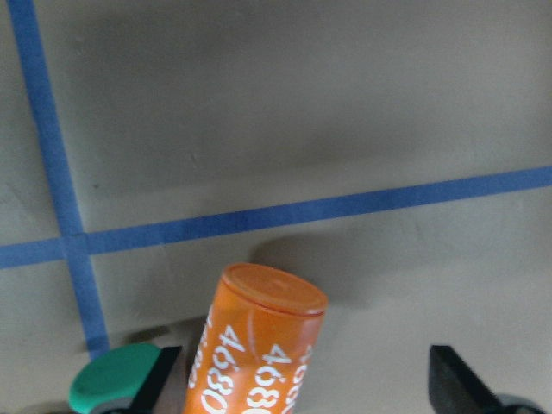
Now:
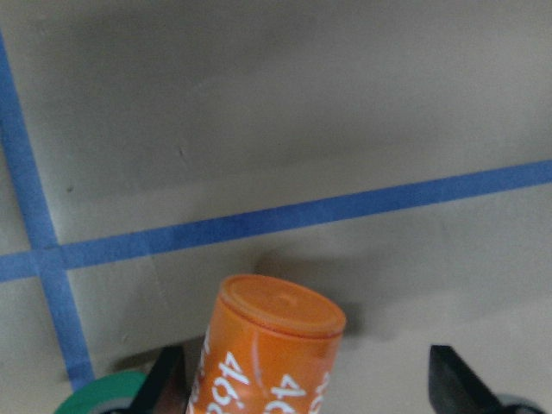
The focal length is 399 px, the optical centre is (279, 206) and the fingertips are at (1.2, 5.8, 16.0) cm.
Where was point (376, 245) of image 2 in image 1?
[359, 240]
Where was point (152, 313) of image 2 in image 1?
[162, 294]
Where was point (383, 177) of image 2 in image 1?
[367, 182]
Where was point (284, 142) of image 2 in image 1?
[282, 150]
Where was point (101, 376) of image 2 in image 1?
[115, 347]
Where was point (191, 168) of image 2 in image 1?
[201, 171]
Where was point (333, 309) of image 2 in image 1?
[317, 292]
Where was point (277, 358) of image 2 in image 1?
[269, 330]
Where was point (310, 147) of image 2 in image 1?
[305, 155]
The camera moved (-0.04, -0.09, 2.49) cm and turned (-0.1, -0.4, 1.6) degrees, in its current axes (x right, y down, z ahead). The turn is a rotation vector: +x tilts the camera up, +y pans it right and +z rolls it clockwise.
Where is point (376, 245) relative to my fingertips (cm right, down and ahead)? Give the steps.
Same point in image 1: (359, 240)
Lens distortion: small
Corrected for the turn = (359, 240) rotated by (0.1, 0.4, -1.6) degrees = (363, 237)
Parallax in x = 363 - 376 = -13 px
Pixels from centre = 363 - 279 = 84 px
Depth = (focal length · move right - pixels from centre · move ahead) / parallax = (399 · (-0.04) - 84 · 2.49) / (-13) = (-15.96 - 209.16) / (-13) = -225.12 / (-13) = 17.3 cm
Right of the camera = (x - centre x) · depth / focal length = (376 - 279) · 17.3 / 399 = 4.2 cm
Down from the camera = (y - centre y) · depth / focal length = (245 - 206) · 17.3 / 399 = 1.7 cm
Offset = (right, down, depth) - fingertips = (4.2, 1.7, 17.3) - (1.2, 5.8, 16.0) = (3.0, -4.1, 1.3) cm
Between the fingers? no
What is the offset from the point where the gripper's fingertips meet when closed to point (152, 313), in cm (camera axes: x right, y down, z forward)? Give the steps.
Same point in image 1: (162, 294)
Lens distortion: small
Corrected for the turn = (162, 294) rotated by (0.1, 0.4, -1.6) degrees = (168, 296)
Parallax in y = 296 - 313 = -17 px
Pixels from centre = 296 - 206 = 90 px
Depth = (focal length · move down - pixels from centre · move ahead) / parallax = (399 · (-0.09) - 90 · 2.49) / (-17) = (-35.91 - 224.1) / (-17) = -260.01 / (-17) = 15.3 cm
Right of the camera = (x - centre x) · depth / focal length = (152 - 279) · 15.3 / 399 = -4.9 cm
Down from the camera = (y - centre y) · depth / focal length = (313 - 206) · 15.3 / 399 = 4.1 cm
Offset = (right, down, depth) - fingertips = (-4.9, 4.1, 15.3) - (1.2, 5.8, 16.0) = (-6.1, -1.7, -0.7) cm
Between the fingers? no
